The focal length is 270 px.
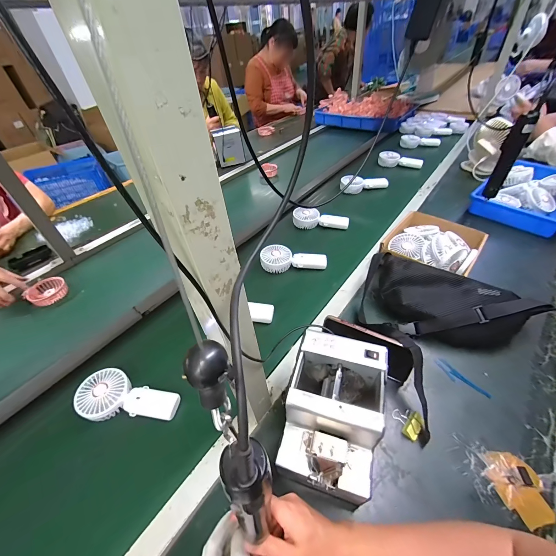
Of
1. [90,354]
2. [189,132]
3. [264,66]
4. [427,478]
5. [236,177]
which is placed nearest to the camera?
[189,132]

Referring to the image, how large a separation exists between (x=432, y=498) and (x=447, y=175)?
3.298 feet

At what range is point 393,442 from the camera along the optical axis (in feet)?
1.410

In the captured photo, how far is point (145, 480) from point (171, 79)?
0.755m

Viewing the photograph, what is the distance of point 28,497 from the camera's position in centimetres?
51.1

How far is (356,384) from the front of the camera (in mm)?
435

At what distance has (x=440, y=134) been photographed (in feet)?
4.050

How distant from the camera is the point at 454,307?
1.772 feet

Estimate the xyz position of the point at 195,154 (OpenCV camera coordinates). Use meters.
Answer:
(-0.051, -0.077, 0.166)

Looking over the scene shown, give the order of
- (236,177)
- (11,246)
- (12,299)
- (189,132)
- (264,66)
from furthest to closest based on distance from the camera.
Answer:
(264,66) → (236,177) → (11,246) → (12,299) → (189,132)

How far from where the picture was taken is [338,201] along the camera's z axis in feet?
3.318

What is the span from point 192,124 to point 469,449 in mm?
562

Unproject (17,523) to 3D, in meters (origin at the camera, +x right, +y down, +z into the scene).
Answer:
(-0.476, 0.448, 0.486)

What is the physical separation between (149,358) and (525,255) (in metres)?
0.963

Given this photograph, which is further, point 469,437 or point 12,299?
point 12,299

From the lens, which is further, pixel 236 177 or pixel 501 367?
pixel 236 177

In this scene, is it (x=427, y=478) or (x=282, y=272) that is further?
(x=282, y=272)

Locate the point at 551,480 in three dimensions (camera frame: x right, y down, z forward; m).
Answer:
(0.389, 0.288, 0.379)

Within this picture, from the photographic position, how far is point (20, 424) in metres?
0.537

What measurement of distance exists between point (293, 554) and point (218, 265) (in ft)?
1.120

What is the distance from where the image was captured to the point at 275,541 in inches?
12.43

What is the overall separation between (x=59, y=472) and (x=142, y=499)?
176 millimetres

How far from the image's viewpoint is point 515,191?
0.782m
